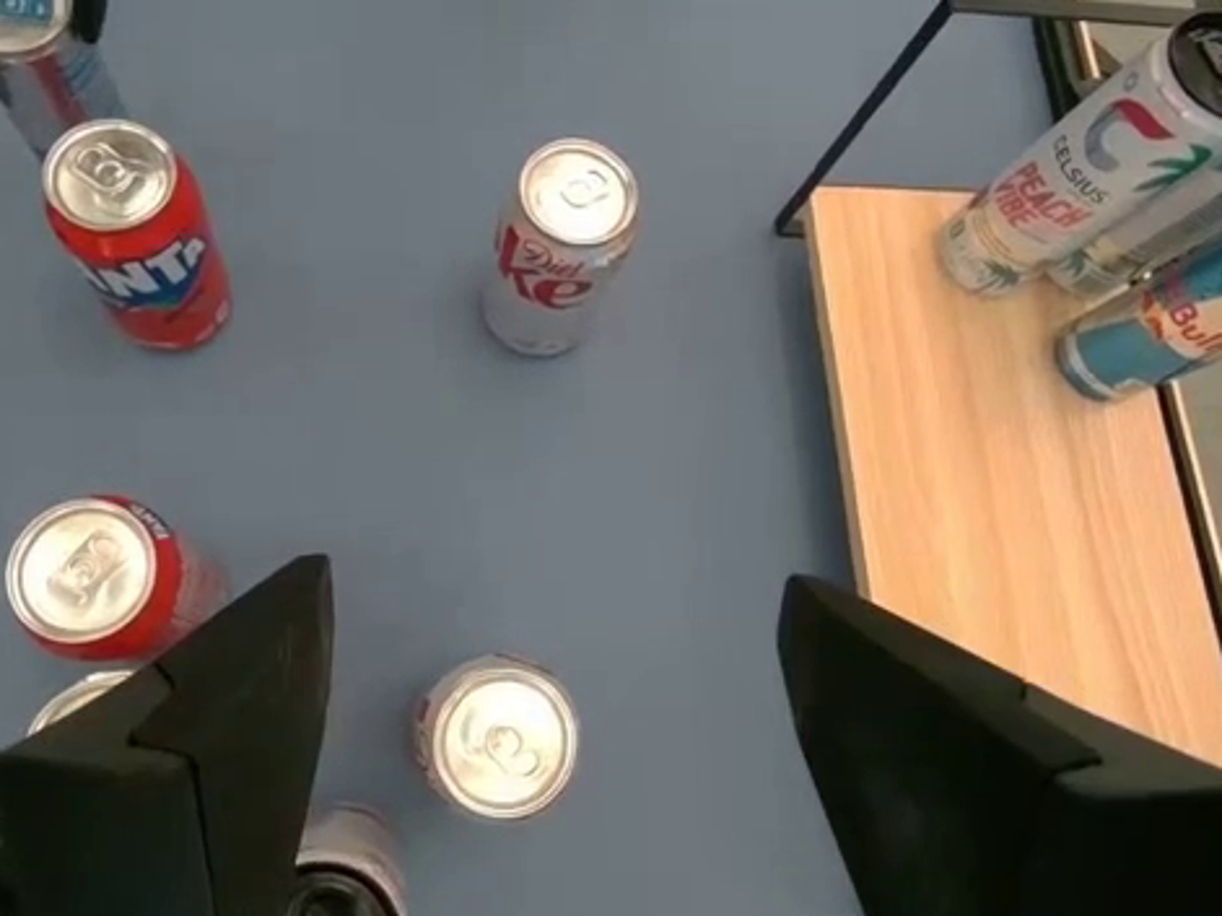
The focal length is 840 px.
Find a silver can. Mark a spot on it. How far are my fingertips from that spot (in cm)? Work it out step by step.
Where the fingertips would meet: pixel (572, 613), depth ≈ 10.9 cm
Silver can: pixel (496, 735), depth ≈ 32.5 cm
Ahead = object depth - fingertip depth = 32.5 - 10.9 = 21.6 cm
Right of the fingertips ≈ -0.8 cm
Down from the fingertips ≈ 8.4 cm
Straight-line distance = √(ahead² + right² + down²) = √(21.6² + (-0.8)² + 8.4²) = 23.2 cm
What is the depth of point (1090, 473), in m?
0.460
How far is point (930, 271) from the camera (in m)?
0.482
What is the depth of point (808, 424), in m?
0.509
